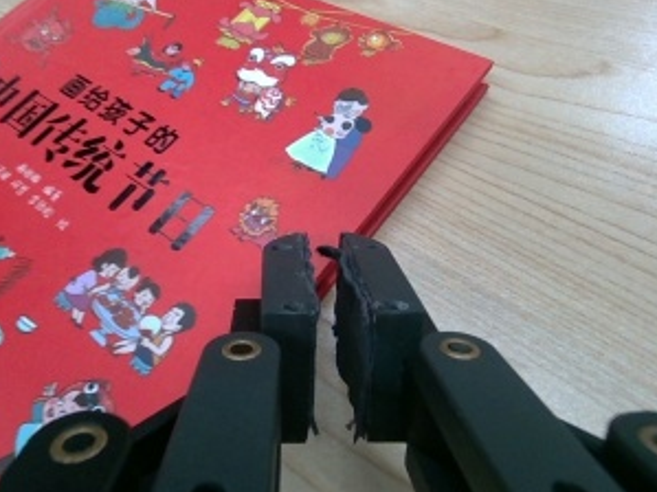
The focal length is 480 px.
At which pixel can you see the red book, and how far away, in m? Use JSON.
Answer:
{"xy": [93, 170], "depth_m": 0.147}

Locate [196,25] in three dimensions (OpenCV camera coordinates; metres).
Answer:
(-0.049, -0.083, 0.174)

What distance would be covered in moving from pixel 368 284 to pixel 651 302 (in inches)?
2.94

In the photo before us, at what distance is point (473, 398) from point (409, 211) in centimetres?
7.7

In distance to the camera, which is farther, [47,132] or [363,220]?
[47,132]

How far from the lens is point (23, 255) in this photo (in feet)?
0.44

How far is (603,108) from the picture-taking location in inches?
5.55

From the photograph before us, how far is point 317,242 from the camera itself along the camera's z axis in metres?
0.11

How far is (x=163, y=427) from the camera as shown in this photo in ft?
0.20

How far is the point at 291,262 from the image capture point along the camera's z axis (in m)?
0.09

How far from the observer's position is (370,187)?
0.432 feet

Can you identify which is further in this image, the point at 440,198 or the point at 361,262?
the point at 440,198

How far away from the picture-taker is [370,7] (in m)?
0.17

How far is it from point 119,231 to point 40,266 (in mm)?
25

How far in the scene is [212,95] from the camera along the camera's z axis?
0.511ft

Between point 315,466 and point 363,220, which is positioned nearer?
point 315,466

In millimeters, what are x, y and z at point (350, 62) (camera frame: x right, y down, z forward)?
(7, -59, 154)
